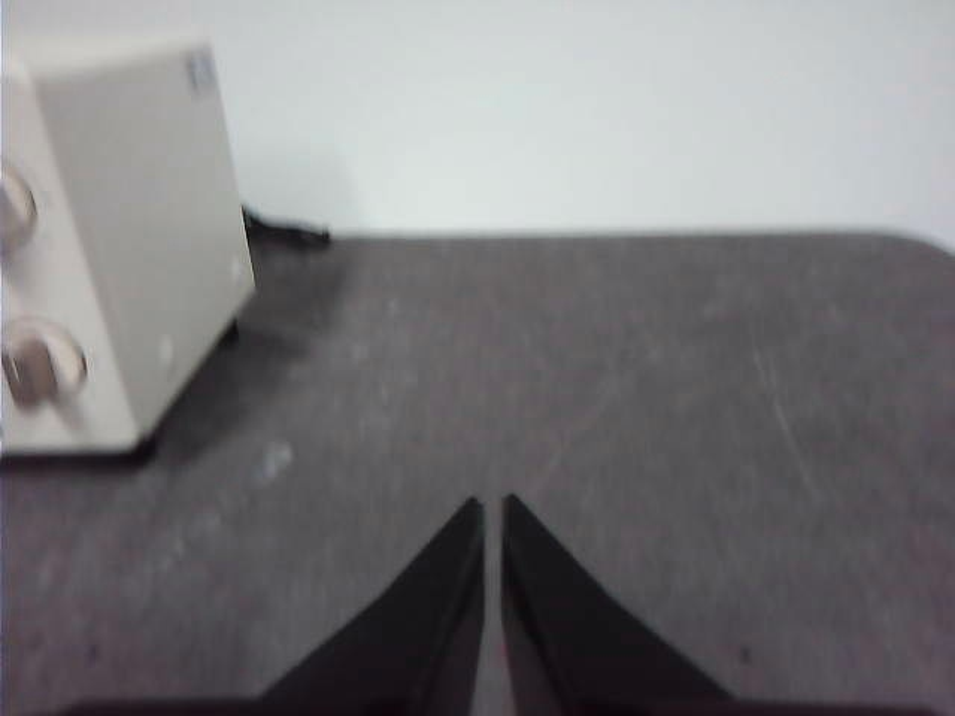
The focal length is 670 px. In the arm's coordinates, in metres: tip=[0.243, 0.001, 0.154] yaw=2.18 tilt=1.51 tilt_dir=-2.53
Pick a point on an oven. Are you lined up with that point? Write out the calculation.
Oven: at (105, 254)
Where the gripper would land if it went straight down: below the picture
Error right in the picture ≈ -0.168 m
Error up in the picture ≈ 0.188 m
Picture right, in the arm's axes = (cos(yaw), sin(yaw)) = (cos(2.18), sin(2.18)) = (-0.572, 0.820)
Picture up, in the arm's axes = (-sin(yaw), cos(yaw)) = (-0.820, -0.572)
Move = error right × picture right + error up × picture up = -0.168 × (-0.572, 0.820) + 0.188 × (-0.820, -0.572) = (-0.058, -0.245) m
Target = tip + move = (0.243, 0.001) + (-0.058, -0.245) = (0.185, -0.244) m
Length of the move = √((-0.058)² + (-0.245)²) = 0.252 m
Lined up (within 0.02 m)? 0.252 ≥ 0.02, so no
